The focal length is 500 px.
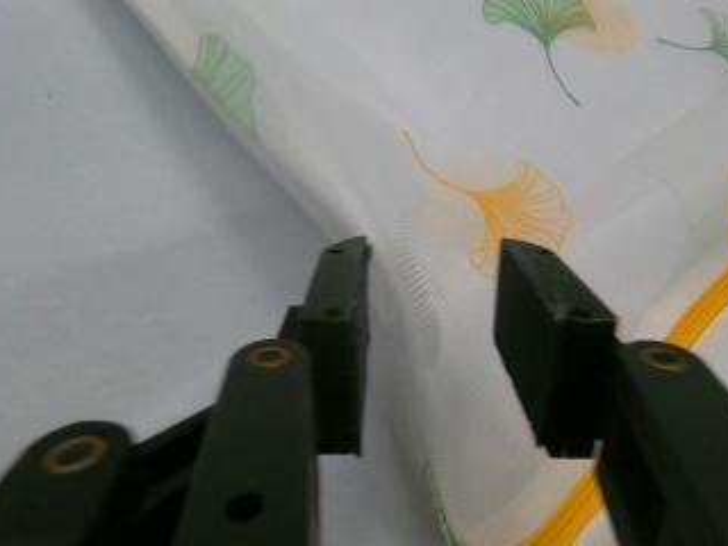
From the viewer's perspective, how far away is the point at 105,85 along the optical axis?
0.137 metres

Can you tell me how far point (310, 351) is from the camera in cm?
7.9

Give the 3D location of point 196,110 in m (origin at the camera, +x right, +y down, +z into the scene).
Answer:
(-0.048, -0.047, 0.144)

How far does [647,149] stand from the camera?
0.198 m

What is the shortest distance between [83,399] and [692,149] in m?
0.240

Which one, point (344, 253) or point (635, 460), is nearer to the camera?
point (635, 460)

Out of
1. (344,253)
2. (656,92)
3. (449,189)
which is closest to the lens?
(344,253)

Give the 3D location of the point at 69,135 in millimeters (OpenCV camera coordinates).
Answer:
(-76, -36, 130)

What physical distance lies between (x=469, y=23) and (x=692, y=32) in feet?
0.424

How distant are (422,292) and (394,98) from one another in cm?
6.9

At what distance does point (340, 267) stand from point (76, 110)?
9.0 centimetres

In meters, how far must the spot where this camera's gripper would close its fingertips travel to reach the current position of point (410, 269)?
0.033

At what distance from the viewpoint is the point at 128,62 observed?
141mm

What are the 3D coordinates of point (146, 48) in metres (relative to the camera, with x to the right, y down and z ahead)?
(-0.062, -0.064, 0.144)

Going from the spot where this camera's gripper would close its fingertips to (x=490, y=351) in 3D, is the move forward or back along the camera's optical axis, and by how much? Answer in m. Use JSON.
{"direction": "forward", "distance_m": 0.032}

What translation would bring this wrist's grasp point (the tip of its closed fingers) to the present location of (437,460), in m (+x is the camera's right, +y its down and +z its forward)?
(0.005, 0.047, 0.018)

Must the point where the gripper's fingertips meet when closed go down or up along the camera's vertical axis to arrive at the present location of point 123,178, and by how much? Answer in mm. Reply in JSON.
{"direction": "up", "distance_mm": 27}

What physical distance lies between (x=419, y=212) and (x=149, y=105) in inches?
3.28

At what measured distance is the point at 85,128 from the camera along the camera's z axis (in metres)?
0.132

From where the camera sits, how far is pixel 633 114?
0.202 meters

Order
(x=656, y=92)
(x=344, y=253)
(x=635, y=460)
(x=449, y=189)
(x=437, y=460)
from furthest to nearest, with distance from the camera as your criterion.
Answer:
(x=656, y=92), (x=449, y=189), (x=437, y=460), (x=344, y=253), (x=635, y=460)

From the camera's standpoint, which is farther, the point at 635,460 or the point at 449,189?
the point at 449,189

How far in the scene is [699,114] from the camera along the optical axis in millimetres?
215

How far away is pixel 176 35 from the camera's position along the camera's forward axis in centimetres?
14.6

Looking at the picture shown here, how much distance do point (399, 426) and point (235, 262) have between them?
0.204 feet

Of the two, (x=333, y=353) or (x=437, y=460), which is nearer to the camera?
(x=333, y=353)

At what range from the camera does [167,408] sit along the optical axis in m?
0.121
